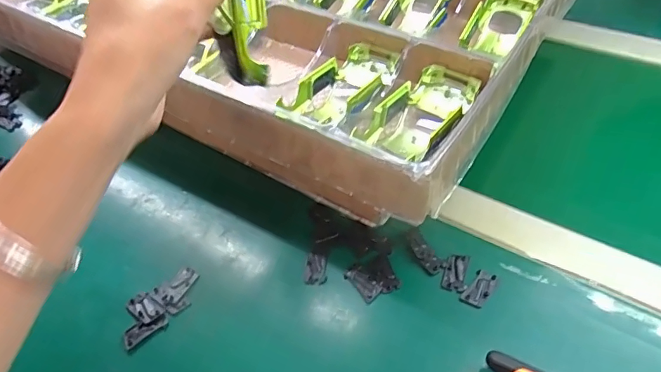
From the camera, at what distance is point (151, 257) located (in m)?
0.403

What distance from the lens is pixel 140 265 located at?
15.67 inches

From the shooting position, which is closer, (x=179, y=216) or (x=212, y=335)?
(x=212, y=335)

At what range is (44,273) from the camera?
0.253m

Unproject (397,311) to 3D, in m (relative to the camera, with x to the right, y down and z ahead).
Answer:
(0.051, 0.095, 0.351)

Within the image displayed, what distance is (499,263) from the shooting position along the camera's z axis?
374mm

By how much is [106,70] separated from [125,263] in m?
0.220

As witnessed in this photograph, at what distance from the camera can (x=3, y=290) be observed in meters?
0.232

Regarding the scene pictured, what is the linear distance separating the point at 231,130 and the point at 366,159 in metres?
0.130

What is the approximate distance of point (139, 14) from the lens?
246mm

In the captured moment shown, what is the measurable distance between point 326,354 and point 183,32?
0.234 metres

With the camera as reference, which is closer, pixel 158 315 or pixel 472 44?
pixel 158 315

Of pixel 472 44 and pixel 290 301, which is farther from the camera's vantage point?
pixel 472 44

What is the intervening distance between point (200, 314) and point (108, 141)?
17.4 centimetres

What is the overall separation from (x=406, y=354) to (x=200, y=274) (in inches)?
7.00

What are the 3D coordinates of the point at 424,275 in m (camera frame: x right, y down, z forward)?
(0.075, 0.072, 0.370)

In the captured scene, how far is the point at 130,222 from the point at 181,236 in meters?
0.058

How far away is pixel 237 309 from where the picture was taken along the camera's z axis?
14.28 inches

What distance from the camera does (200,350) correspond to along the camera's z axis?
34.6 centimetres

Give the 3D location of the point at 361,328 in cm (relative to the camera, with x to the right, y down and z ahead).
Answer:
(2.3, 10.6, 34.3)

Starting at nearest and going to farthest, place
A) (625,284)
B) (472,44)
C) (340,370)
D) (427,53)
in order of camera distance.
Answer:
(340,370) < (625,284) < (427,53) < (472,44)

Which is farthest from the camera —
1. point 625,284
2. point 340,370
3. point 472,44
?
point 472,44

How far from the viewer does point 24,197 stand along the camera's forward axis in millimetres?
232
